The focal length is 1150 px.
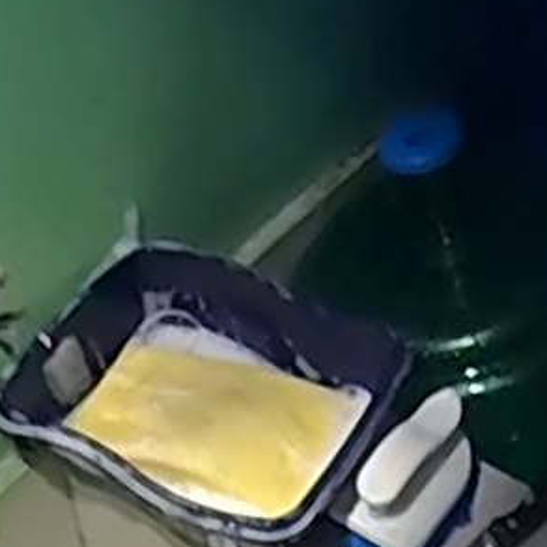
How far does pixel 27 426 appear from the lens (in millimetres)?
654

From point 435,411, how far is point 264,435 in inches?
4.04

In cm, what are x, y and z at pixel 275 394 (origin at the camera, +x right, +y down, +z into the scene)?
(0.2, 7.4, 71.3)

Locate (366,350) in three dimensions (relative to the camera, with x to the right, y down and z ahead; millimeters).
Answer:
(57, 47, 700)

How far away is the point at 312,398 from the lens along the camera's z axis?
714mm

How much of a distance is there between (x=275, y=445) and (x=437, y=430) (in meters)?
0.10

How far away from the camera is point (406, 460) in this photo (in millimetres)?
650

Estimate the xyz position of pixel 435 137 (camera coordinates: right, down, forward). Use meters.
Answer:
(0.108, -0.091, 0.756)

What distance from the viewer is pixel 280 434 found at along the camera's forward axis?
693mm

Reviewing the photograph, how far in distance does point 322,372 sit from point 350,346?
0.101 ft

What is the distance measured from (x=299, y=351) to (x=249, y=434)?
2.70 inches

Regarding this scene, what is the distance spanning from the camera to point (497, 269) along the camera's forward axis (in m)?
0.96

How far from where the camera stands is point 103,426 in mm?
700

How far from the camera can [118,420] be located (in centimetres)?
70.2

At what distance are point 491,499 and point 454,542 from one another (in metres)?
0.04

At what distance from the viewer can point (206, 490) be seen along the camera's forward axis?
0.67 metres

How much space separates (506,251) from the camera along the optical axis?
95.7 cm
